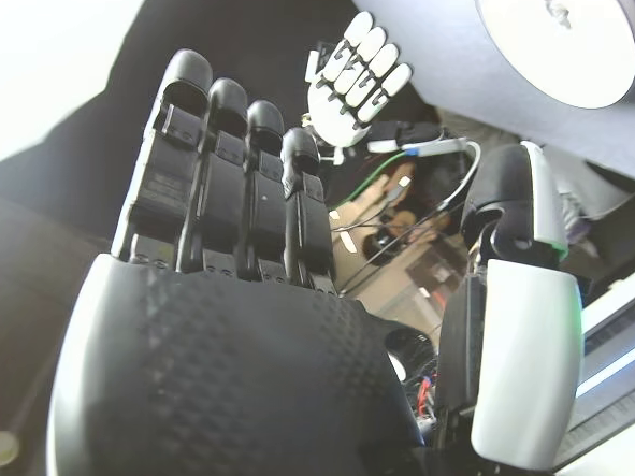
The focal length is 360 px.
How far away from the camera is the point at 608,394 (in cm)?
47.2

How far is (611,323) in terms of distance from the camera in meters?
0.524

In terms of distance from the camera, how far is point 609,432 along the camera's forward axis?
0.448 meters

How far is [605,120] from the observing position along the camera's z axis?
41.6 centimetres

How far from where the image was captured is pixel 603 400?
18.64 inches

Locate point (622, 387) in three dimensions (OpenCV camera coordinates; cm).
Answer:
(43.0, 20.9, 46.7)

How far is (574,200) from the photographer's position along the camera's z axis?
101.5cm

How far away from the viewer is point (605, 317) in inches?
20.98

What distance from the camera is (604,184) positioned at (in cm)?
92.1

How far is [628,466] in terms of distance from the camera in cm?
41.7

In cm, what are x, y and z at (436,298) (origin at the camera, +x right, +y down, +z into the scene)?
(80.2, 40.6, 236.8)
